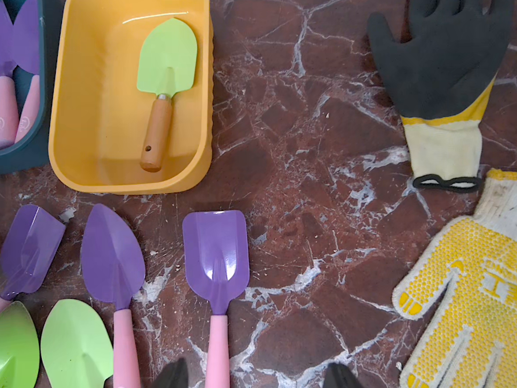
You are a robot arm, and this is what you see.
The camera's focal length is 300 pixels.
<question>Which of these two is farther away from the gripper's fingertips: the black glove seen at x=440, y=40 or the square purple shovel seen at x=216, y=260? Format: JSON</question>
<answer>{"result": "black glove"}</answer>
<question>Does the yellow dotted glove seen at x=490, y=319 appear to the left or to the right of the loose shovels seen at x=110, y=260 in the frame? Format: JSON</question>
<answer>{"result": "right"}</answer>
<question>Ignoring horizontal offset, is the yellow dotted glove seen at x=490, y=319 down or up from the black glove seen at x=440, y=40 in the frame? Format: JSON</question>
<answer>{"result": "down"}</answer>
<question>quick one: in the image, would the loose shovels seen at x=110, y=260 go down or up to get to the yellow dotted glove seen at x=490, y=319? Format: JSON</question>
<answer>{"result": "down"}</answer>
